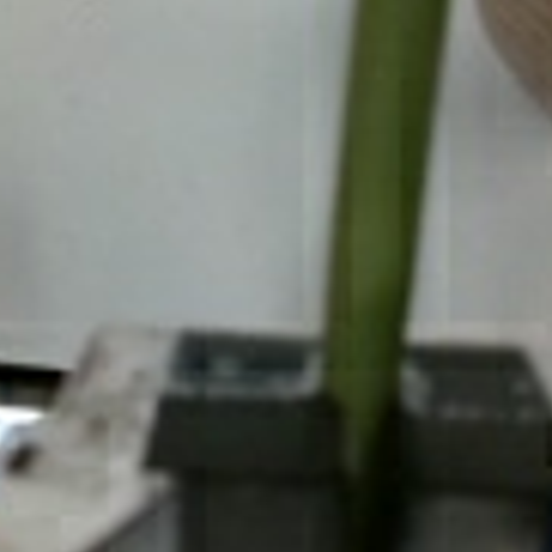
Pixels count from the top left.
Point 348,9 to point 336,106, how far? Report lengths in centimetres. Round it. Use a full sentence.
Taking depth into account, point 348,9 and point 336,106 are 3 cm apart.
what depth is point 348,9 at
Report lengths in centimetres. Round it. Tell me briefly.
The depth at point 348,9 is 30 cm.
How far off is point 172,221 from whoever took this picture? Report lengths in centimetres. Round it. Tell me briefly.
The picture puts point 172,221 at a depth of 33 cm.
